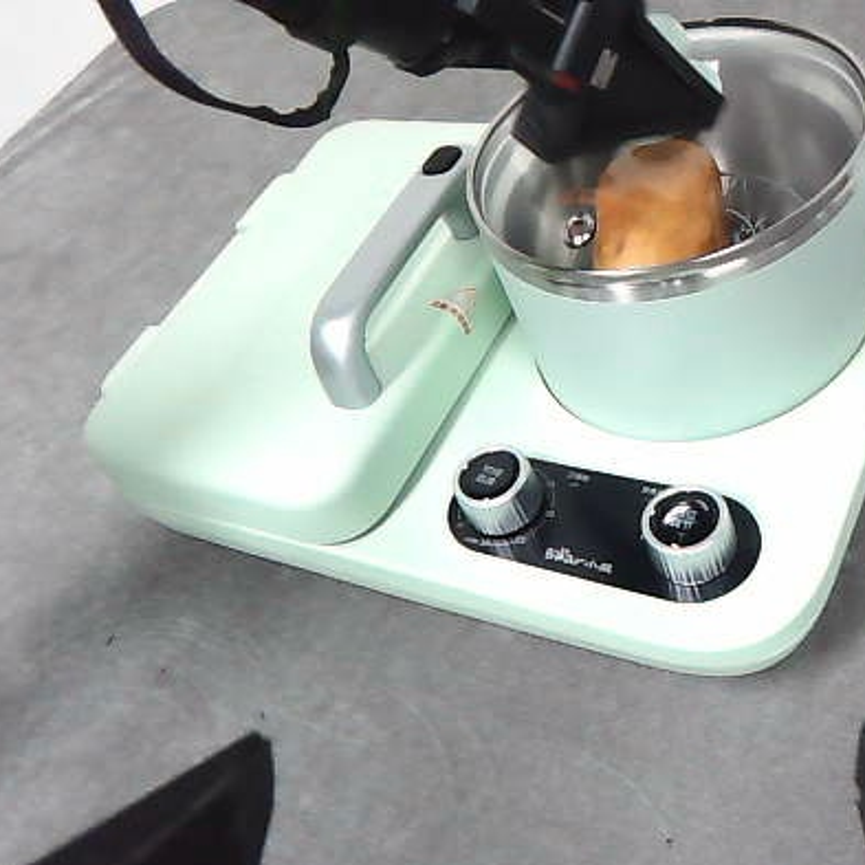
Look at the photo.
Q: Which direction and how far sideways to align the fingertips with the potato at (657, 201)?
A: Should be 35 millimeters to the right.
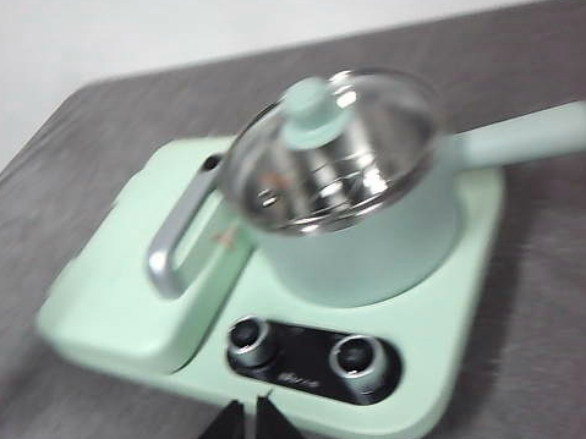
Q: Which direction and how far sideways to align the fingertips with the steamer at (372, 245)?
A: Should be 79 millimeters to the right.
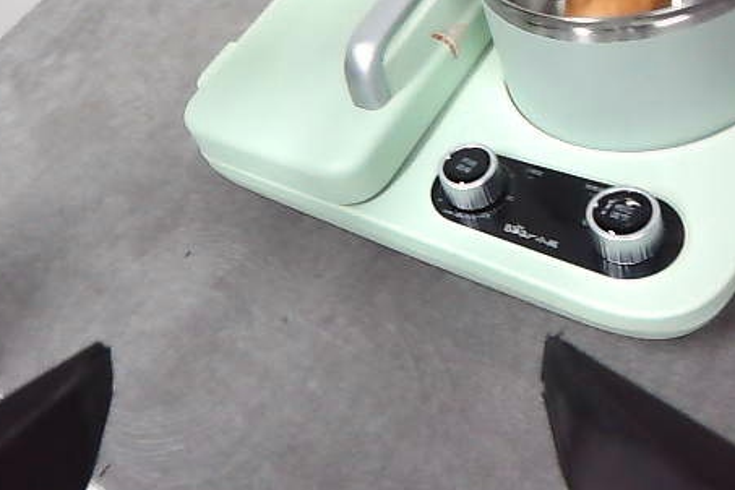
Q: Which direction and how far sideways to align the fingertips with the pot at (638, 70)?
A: Should be 146 millimeters to the right.
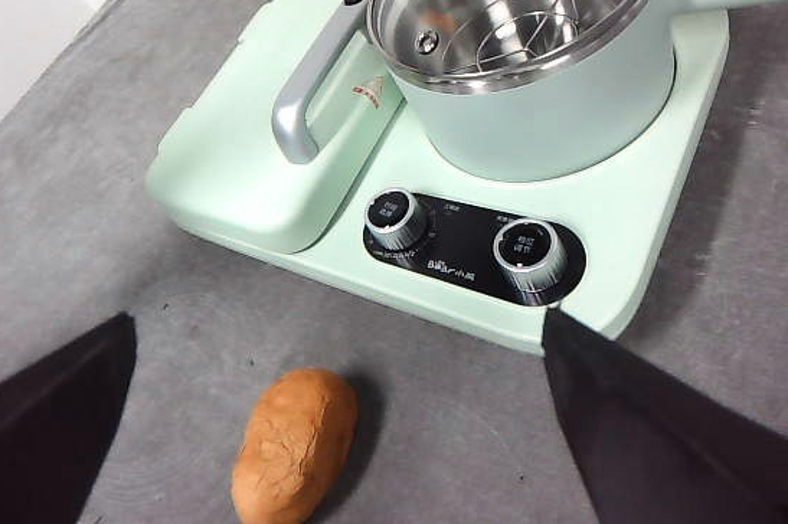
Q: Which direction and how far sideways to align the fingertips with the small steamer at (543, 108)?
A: Should be 102 millimeters to the right.
